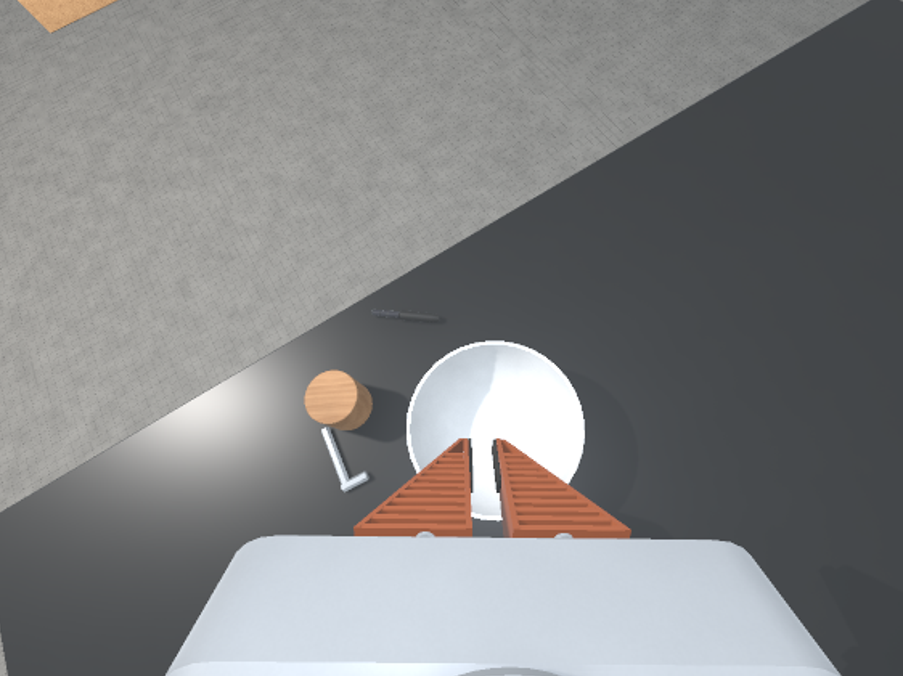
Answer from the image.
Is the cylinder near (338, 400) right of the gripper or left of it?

To reach the cylinder near (338, 400), the hand has to go left.

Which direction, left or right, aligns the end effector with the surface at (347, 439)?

The lateral correction needed for the surface at (347, 439) is to the left.

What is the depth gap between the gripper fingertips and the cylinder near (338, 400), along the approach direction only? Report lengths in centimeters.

In the pointing direction, the distance still to close between the jaws and the cylinder near (338, 400) is 19.5 cm.

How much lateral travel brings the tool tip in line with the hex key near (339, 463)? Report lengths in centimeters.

The left/right displacement of the hex key near (339, 463) relative to the tool tip is 11.9 cm to the left.

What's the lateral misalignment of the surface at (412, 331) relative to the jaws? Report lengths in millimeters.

The lateral offset of the surface at (412, 331) from the gripper fingertips is 57 mm to the left.

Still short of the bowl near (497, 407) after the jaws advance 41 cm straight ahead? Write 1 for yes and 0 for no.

0

